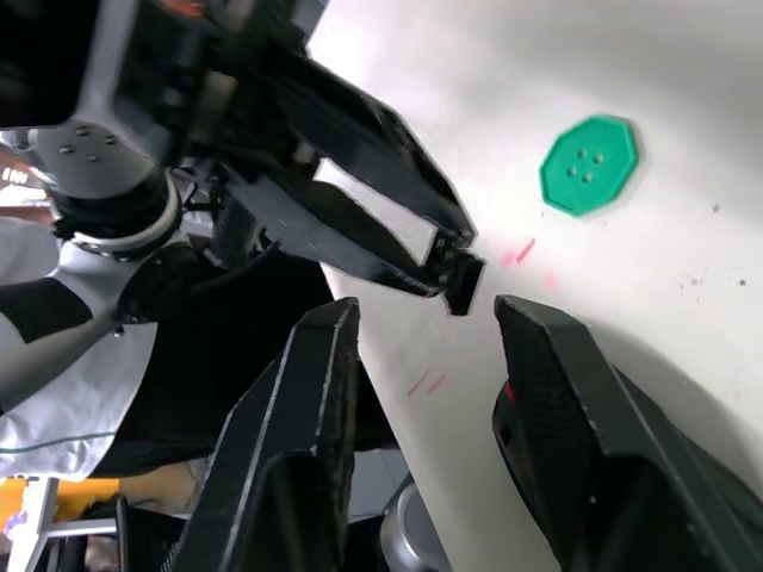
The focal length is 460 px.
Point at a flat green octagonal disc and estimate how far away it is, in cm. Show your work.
Location: (588, 166)
Edges: (562, 210), (616, 118)
Size in pixels = √((616 − 562)² + (210 − 118)²) = 107 px
Actual size ≈ 4.5 cm
Distance from the camera = focal length × actual size ÷ size in pixels = 460 × 4.5 ÷ 107 = 19.3 cm
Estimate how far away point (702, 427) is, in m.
0.151
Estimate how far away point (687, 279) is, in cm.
16.6
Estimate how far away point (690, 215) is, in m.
0.170
